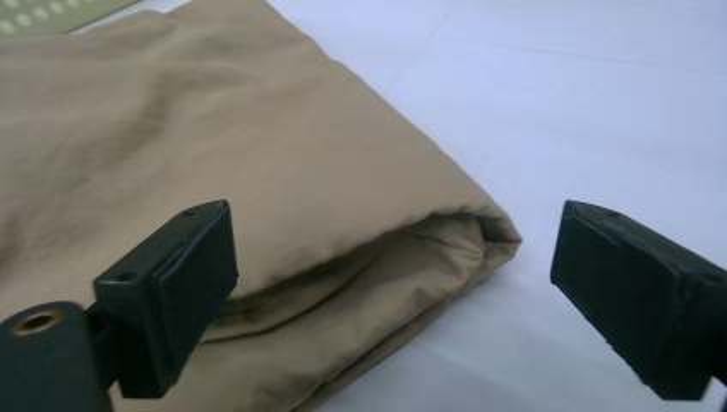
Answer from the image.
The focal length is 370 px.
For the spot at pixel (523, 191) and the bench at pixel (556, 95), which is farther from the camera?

the bench at pixel (556, 95)

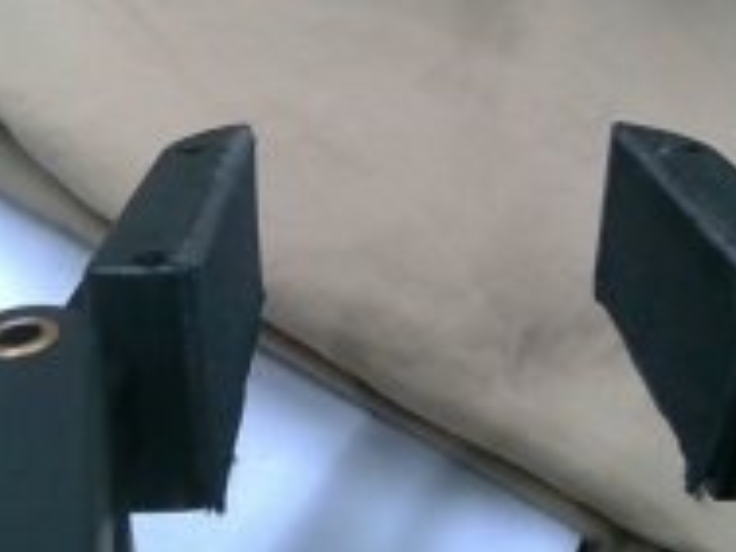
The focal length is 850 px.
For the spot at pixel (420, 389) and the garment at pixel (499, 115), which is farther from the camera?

the garment at pixel (499, 115)

